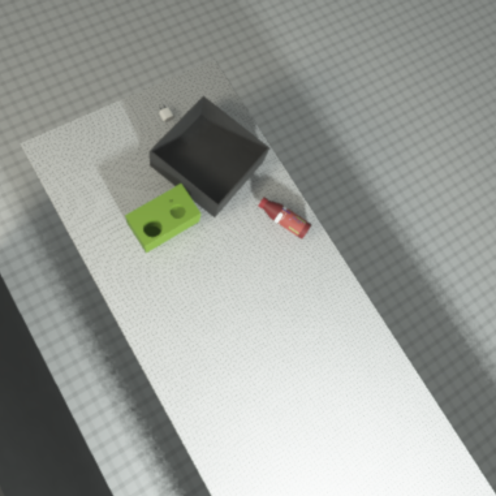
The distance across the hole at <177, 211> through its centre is 36 mm.
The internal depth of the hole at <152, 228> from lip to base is 55 mm.
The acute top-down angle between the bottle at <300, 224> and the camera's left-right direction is 32°.
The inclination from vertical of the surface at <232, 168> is 90°.
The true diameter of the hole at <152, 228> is 45 mm.
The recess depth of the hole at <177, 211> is 12 mm.
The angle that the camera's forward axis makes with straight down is 18°.
